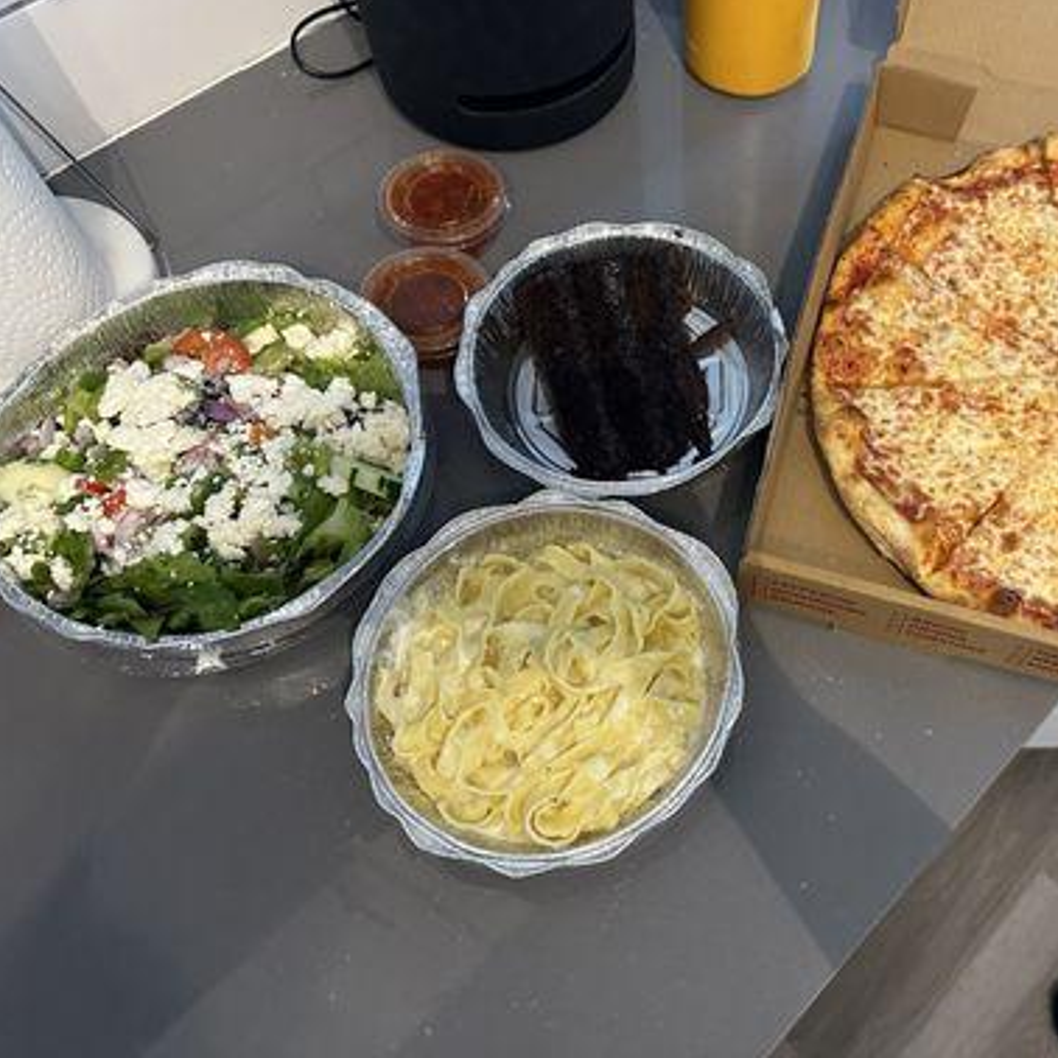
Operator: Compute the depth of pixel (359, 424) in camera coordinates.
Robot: 810 millimetres.
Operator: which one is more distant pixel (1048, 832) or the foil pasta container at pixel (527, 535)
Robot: Pixel (1048, 832).
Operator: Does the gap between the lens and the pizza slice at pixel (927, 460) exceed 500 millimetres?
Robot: Yes.
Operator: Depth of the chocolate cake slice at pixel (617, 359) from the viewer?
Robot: 849 millimetres.
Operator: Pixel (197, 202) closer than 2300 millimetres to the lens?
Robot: Yes.
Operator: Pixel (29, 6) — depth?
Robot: 869 millimetres.
